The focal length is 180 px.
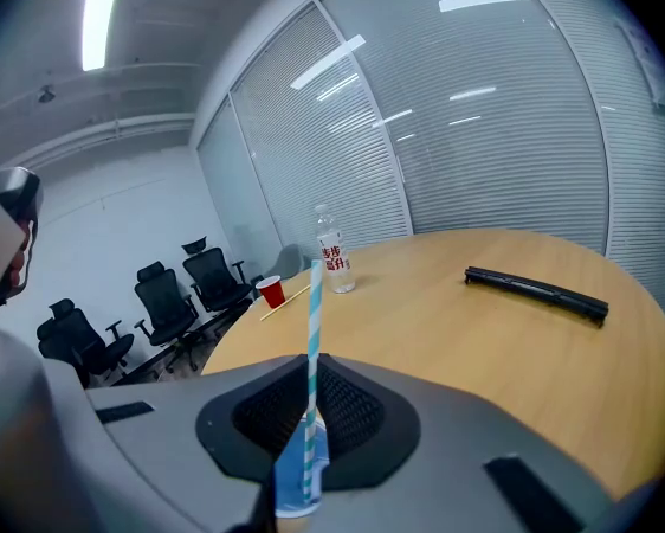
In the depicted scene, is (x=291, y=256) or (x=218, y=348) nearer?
(x=218, y=348)

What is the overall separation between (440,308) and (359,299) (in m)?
0.179

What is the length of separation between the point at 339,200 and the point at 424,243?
657mm

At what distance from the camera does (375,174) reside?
926mm

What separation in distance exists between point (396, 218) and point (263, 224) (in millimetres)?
1251

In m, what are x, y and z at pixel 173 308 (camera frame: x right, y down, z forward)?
(-1.804, 0.482, 1.567)

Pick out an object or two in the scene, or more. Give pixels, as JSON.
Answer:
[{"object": "small light-blue cup", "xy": [290, 481]}, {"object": "teal-and-white striped paper straw", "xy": [314, 323]}]

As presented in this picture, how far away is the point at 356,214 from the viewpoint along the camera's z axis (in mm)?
1101

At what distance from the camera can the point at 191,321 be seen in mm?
1434

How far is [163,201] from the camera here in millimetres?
1652

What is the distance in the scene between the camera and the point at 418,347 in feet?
0.766

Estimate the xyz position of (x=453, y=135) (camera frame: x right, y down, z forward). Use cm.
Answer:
(57.0, -60.0, 63.7)

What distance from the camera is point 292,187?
1276 millimetres

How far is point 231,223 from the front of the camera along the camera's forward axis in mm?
1998

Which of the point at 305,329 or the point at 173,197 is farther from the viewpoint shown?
the point at 173,197

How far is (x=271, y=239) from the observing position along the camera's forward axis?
5.473 ft

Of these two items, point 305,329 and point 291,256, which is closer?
point 305,329

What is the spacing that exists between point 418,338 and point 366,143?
100.3 centimetres
